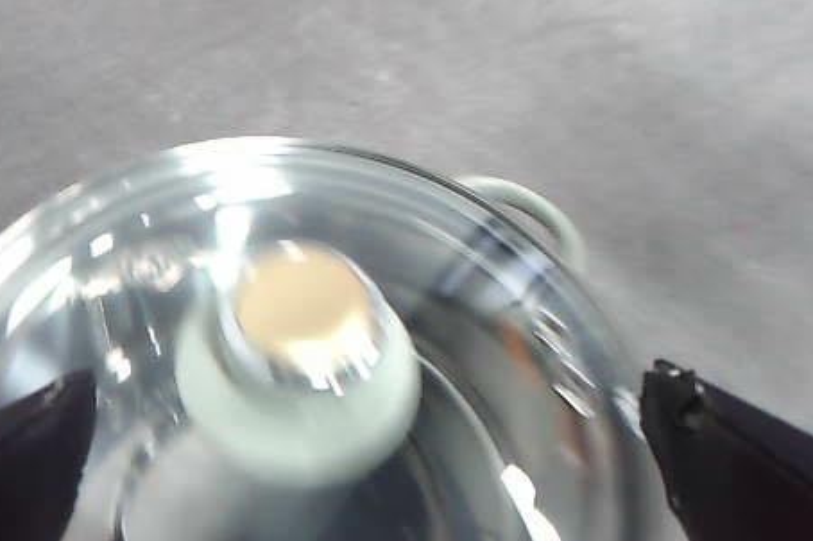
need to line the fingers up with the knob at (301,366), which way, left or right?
left
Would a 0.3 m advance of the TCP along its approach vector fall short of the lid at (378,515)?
No
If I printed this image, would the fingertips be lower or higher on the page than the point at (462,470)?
Higher
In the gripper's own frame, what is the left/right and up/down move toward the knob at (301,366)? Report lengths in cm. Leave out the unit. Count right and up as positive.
[-1.9, -4.0]
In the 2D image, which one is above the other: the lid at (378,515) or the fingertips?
The fingertips
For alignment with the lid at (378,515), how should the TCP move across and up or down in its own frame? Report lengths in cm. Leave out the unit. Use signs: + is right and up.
[0.3, -17.0]
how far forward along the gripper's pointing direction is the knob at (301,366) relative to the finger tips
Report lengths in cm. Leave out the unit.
7.7
